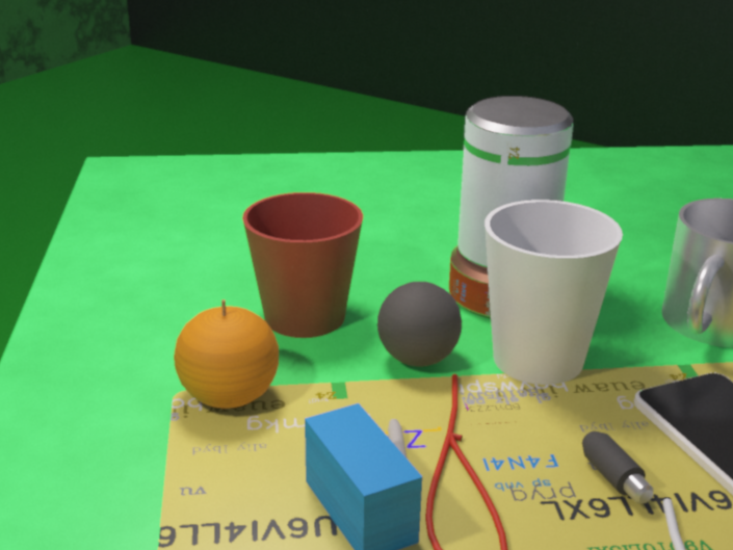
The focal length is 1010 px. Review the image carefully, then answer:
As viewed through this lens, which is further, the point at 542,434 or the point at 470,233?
the point at 470,233

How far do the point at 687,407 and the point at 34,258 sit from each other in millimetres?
1965

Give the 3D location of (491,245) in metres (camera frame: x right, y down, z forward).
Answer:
(0.078, -0.018, 0.632)

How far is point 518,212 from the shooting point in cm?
67.4

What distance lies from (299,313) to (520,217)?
164 mm

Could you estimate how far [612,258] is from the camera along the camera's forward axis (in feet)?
2.047

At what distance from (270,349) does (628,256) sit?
0.353 meters

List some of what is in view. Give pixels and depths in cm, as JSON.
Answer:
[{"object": "block", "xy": [363, 481], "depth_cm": 50.3}, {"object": "mug", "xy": [726, 272], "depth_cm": 68.1}, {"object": "cup", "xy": [304, 268], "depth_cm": 67.2}, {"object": "can", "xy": [509, 162], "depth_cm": 68.2}]

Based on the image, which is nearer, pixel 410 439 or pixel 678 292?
pixel 410 439

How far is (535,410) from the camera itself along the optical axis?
0.635 metres

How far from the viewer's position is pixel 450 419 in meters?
0.618

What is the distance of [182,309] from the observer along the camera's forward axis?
74.2 cm

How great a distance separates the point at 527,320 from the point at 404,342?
79 mm

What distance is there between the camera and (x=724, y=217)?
0.742m

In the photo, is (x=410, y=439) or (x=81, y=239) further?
(x=81, y=239)

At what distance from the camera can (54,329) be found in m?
0.715

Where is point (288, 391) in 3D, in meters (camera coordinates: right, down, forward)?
(-0.050, 0.075, 0.649)

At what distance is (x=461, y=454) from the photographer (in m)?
0.587
